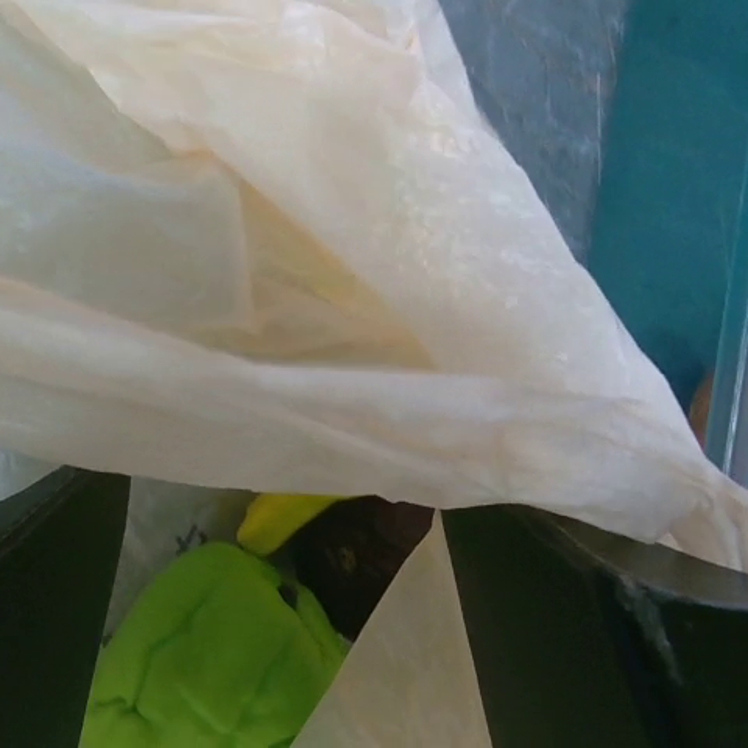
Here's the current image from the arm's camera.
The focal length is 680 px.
**To crop the green fruit near x=201, y=639 out of the photo while keeping the yellow fruit near x=287, y=519, which edge should you trim from: top or bottom?
Options: bottom | top**
bottom

**Which edge of the photo, right or left, is the teal tub near x=692, y=204 farther from?
Options: right | left**
left

